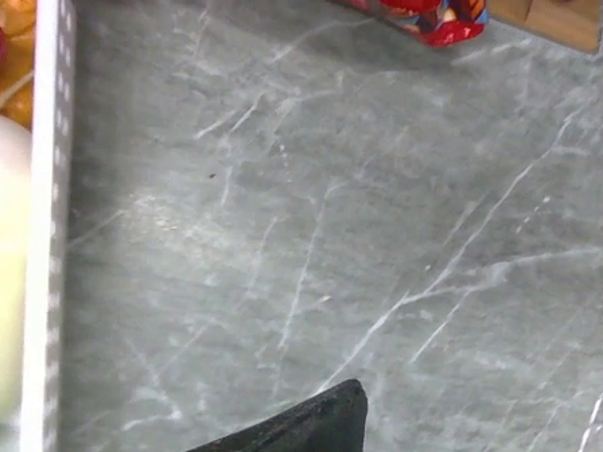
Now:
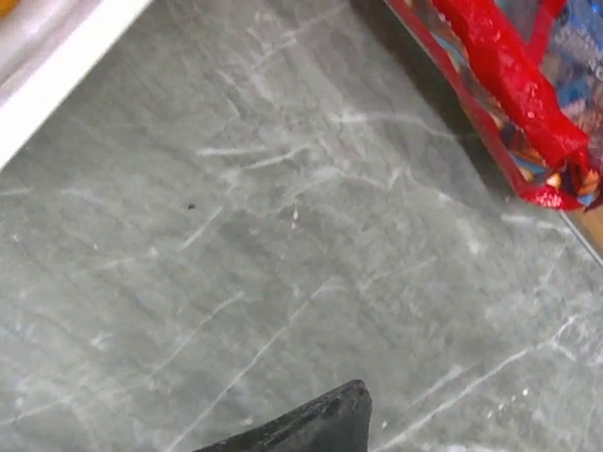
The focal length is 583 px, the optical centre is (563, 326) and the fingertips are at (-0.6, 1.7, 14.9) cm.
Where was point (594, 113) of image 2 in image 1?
out of view
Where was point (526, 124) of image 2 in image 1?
out of view
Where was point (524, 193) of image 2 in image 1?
[431, 41]
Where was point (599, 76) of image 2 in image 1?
out of view
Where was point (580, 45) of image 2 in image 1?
out of view
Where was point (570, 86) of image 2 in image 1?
out of view
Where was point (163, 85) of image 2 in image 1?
[149, 104]
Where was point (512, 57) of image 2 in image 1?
out of view
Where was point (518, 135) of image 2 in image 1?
[377, 4]
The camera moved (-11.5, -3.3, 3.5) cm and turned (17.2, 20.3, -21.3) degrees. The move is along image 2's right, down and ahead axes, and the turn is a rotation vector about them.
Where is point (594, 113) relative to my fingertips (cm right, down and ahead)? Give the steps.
Match in image 1: out of view, so can't triangulate
Depth by eye ≈ 28.4 cm
Right of the camera = (x - centre x) × depth / focal length = (594 - 563) × 28.4 / 583 = 1.5 cm
Down from the camera = (y - centre y) × depth / focal length = (113 - 326) × 28.4 / 583 = -10.4 cm
Offset = (right, down, depth) - fingertips = (1.5, -10.4, 28.4) - (-0.6, 1.7, 14.9) = (2.1, -12.1, 13.5) cm
Between the fingers? no
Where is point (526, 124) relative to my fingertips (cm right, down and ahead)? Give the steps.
Match in image 1: out of view, so can't triangulate
Depth by eye ≈ 22.3 cm
Right of the camera = (x - centre x) × depth / focal length = (526 - 563) × 22.3 / 583 = -1.4 cm
Down from the camera = (y - centre y) × depth / focal length = (124 - 326) × 22.3 / 583 = -7.7 cm
Offset = (right, down, depth) - fingertips = (-1.4, -7.7, 22.3) - (-0.6, 1.7, 14.9) = (-0.8, -9.4, 7.4) cm
Between the fingers? no
